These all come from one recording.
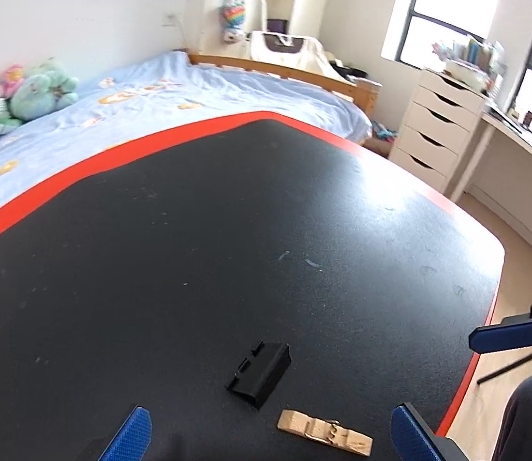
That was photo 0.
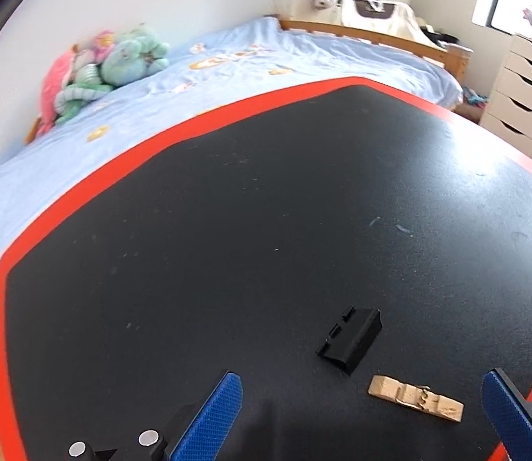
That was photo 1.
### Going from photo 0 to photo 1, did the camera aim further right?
no

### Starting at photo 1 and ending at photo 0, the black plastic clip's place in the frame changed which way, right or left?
left

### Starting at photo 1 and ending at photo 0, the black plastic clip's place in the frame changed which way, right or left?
left

